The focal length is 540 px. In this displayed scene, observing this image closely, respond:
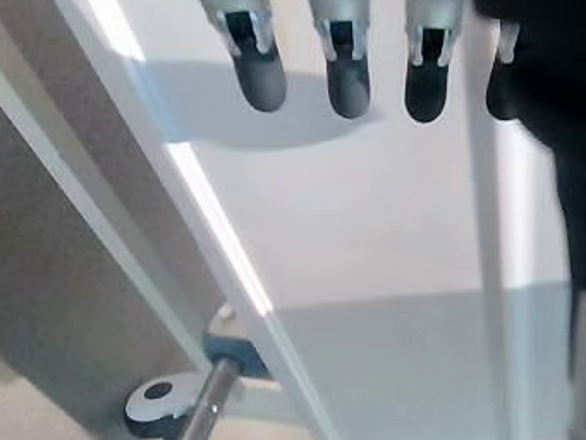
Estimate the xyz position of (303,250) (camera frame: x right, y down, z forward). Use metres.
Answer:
(0.005, 0.014, 0.252)

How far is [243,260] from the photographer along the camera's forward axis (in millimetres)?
272

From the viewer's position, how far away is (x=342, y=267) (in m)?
0.250

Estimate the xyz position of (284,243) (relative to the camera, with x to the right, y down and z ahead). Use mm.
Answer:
(-3, 11, 254)

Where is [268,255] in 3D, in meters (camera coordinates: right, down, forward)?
(-0.011, 0.017, 0.264)

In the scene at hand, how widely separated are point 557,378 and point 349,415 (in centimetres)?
14.7

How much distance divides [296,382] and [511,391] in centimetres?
12.8

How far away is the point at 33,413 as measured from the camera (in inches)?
29.16

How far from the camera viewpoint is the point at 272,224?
0.249 metres

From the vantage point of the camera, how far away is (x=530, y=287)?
20.9 centimetres

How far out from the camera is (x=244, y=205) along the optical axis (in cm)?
24.8

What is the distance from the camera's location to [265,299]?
0.944 ft

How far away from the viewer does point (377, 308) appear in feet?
0.854

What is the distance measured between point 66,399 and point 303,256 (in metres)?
0.648

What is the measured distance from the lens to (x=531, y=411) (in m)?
0.263

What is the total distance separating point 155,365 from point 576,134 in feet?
3.082
